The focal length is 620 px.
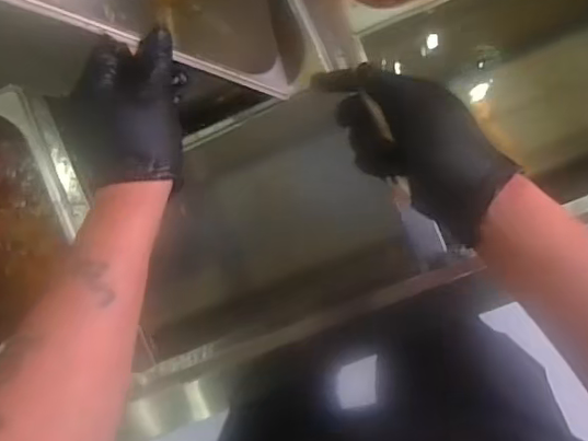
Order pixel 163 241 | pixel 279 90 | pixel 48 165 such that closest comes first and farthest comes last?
pixel 279 90 < pixel 48 165 < pixel 163 241

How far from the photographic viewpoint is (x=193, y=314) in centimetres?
79.1

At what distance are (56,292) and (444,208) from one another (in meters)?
0.262

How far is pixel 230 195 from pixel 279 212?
65 millimetres

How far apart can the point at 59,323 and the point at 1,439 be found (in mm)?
65

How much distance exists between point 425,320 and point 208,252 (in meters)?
0.354

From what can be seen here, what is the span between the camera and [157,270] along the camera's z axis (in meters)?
0.780

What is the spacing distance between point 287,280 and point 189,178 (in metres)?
0.175

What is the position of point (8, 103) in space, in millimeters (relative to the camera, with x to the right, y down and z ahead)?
(-295, -127, 668)

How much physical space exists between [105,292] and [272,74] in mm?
277

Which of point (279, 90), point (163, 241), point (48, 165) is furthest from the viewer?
point (163, 241)

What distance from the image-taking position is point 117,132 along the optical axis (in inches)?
18.22

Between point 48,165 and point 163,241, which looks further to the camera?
point 163,241

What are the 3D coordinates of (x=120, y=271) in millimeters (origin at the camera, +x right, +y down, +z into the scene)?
(-113, 30, 439)

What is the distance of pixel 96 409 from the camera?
41.2 centimetres

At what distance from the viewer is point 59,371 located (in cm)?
40.3

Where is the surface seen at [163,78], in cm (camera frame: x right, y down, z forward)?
(-10.1, -11.3, 48.3)

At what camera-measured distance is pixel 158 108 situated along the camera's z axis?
1.565ft

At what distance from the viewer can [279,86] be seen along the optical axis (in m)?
0.608

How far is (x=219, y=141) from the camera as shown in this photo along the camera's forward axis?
772mm

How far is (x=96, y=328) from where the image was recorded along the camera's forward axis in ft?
1.381
